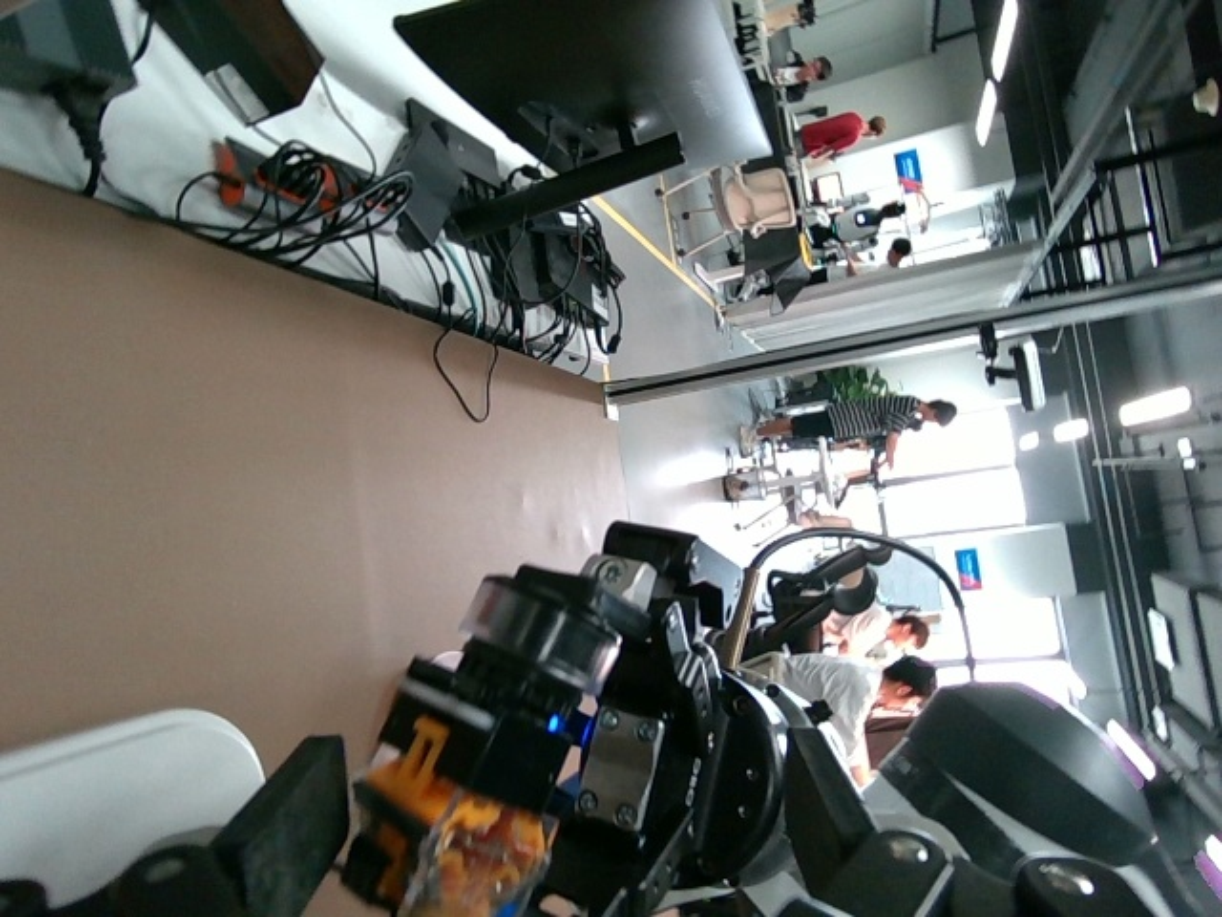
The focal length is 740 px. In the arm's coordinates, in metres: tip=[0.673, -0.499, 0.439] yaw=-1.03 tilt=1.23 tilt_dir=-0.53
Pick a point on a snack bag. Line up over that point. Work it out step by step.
Snack bag: pixel (459, 812)
Going straight down, the gripper lands at: (534, 747)
Gap right in the picture ≈ -0.016 m
Gap up in the picture ≈ -0.013 m
Picture right, in the arm's axes = (cos(yaw), sin(yaw)) = (cos(-1.03), sin(-1.03)) = (0.515, -0.857)
Picture up, in the arm's axes = (-sin(yaw), cos(yaw)) = (0.857, 0.515)
Move = gap right × picture right + gap up × picture up = -0.016 × (0.515, -0.857) + (-0.013) × (0.857, 0.515) = (-0.019, 0.007) m
New position = tip + move = (0.673, -0.499) + (-0.019, 0.007) = (0.654, -0.492) m
Length of the move = √((-0.019)² + 0.007²) = 0.02025 m
Lined up before the move (within 0.02 m)? 0.02025 ≥ 0.02, so no
